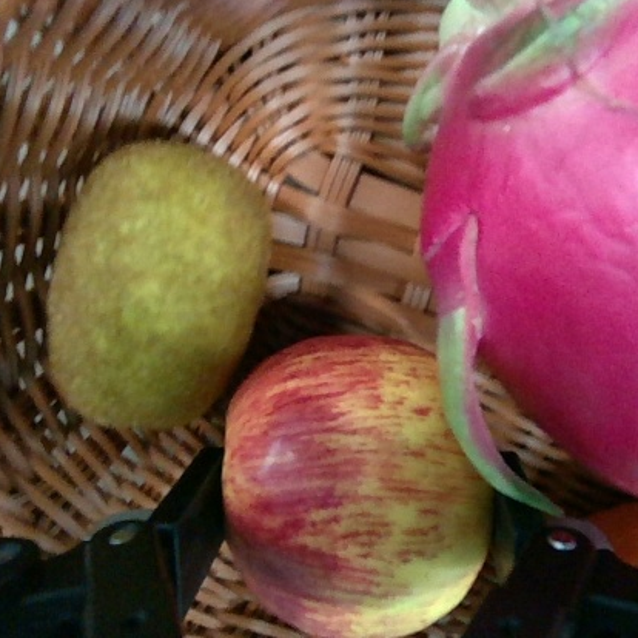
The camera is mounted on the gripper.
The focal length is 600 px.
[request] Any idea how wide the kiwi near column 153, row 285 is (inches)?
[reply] 1.7 in
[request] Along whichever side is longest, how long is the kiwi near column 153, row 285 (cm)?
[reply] 6.5 cm
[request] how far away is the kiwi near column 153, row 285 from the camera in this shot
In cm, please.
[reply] 12.1 cm
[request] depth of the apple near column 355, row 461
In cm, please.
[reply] 12.2 cm
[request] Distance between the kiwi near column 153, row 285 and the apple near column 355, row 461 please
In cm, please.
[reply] 5.5 cm
